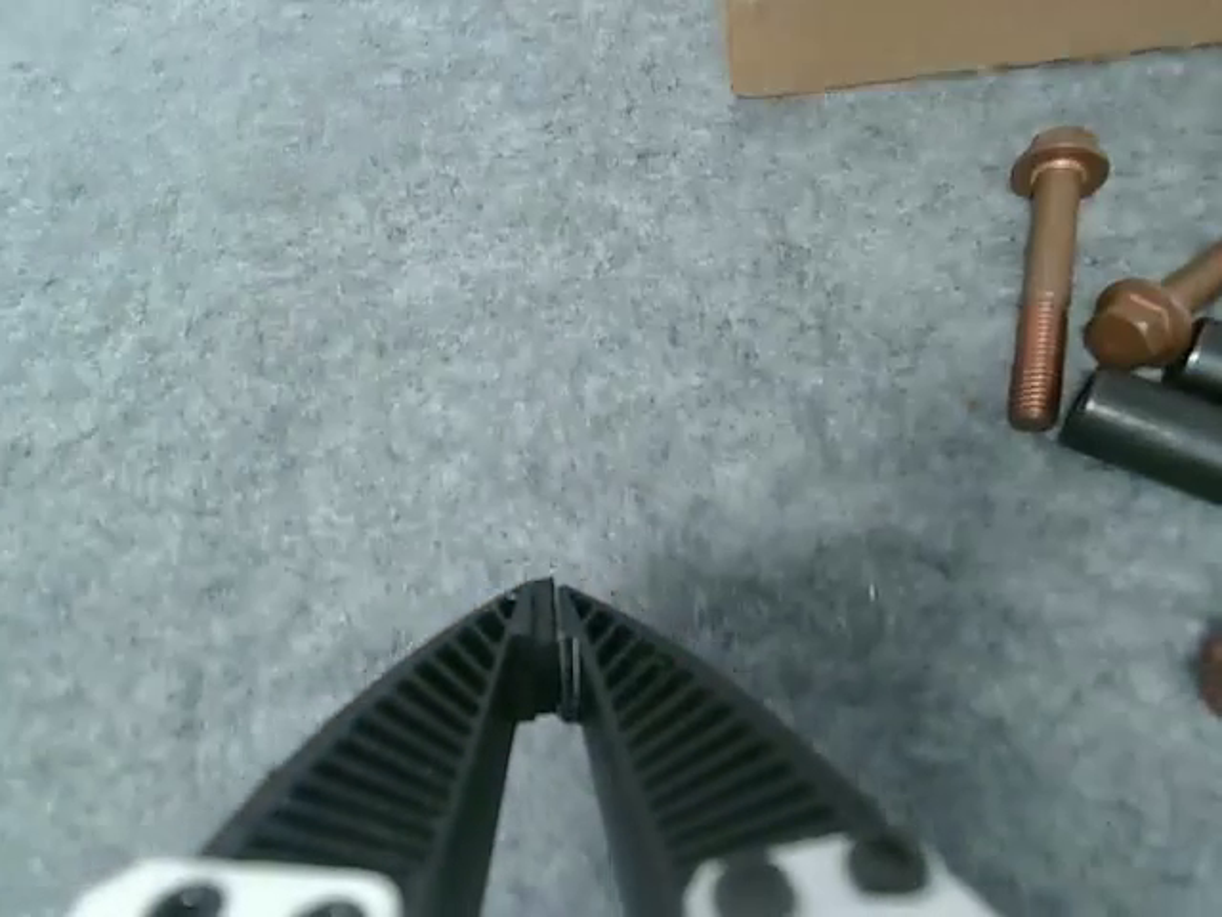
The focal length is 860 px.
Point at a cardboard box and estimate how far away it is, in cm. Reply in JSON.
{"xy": [791, 46], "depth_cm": 22.1}
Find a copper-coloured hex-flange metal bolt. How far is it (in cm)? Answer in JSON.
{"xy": [1062, 167], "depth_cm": 20.2}
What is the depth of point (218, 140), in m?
0.27
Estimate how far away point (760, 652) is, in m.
0.17
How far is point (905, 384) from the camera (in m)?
0.20
